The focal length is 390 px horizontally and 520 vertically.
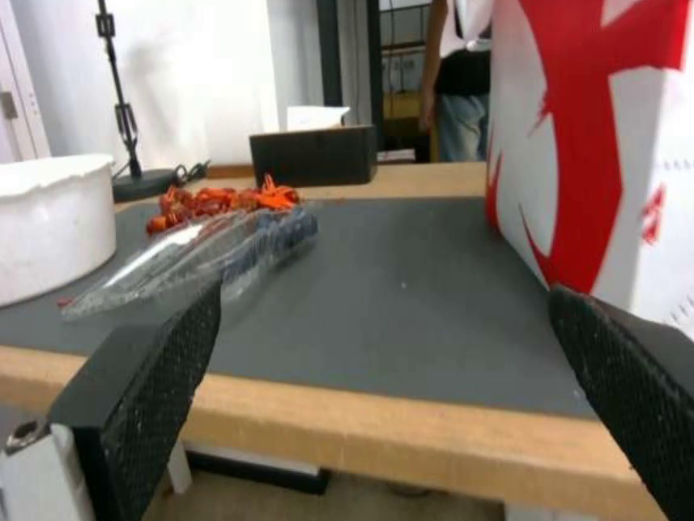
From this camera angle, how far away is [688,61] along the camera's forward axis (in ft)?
0.606

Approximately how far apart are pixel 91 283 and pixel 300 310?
0.266 meters

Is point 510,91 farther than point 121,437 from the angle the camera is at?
Yes

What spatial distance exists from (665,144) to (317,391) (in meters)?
0.218

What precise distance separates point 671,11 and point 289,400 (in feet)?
0.833

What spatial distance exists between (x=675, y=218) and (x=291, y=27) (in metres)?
0.931

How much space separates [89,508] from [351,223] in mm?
486

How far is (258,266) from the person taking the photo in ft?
1.260

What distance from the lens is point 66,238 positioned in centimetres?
43.0

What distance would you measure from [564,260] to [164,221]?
1.699ft

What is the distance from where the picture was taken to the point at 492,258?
0.403 metres

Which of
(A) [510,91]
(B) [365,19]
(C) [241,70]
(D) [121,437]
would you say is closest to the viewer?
(D) [121,437]

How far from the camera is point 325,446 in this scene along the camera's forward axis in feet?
0.759

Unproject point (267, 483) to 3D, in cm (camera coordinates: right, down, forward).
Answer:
(-25.5, 53.8, 124.7)

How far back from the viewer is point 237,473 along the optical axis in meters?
1.272

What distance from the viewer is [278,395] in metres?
0.258

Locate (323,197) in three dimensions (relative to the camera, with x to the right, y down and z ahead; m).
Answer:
(-0.041, -0.081, 0.688)

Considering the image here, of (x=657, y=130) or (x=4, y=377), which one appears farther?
(x=4, y=377)

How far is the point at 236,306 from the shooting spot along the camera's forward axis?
1.190 ft

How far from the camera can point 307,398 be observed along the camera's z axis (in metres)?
0.252

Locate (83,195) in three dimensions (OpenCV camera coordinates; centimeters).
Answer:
(-29.6, -5.4, 44.4)

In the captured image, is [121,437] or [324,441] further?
[324,441]

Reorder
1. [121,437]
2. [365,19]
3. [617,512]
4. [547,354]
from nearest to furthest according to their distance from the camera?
[121,437], [617,512], [547,354], [365,19]
